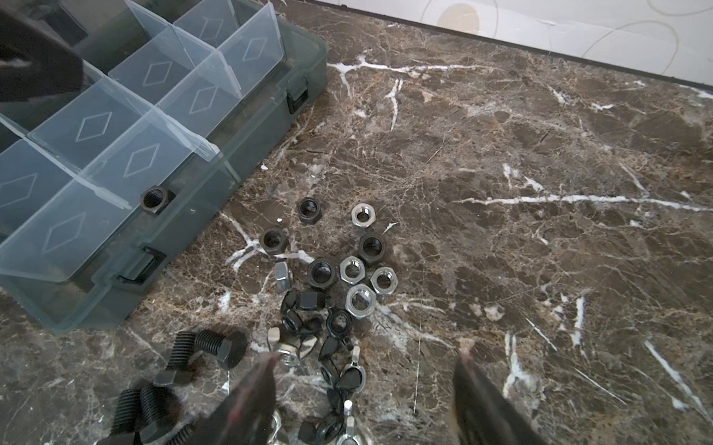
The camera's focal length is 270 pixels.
How far is the spot at (240, 439) from me, looking through this camera? I need it in m.
Answer: That's 0.073 m.
From where this photo was taken, how far away is the spot at (318, 248)? I need it in m.
Answer: Close to 0.245 m.
Need depth of the spot at (568, 414) from the camera. I need it in m.
Answer: Close to 0.200 m.
What is the distance between the camera and the spot at (168, 81)? I need it in m.
Answer: Maybe 0.281 m.
How far off is the spot at (521, 250) from whoever took this picture? I need it in m.
Answer: The camera is 0.244 m from the spot at (521, 250).
What distance is there between the spot at (318, 248) and the spot at (240, 439)? I need it in m.
Answer: Somewhere around 0.175 m.
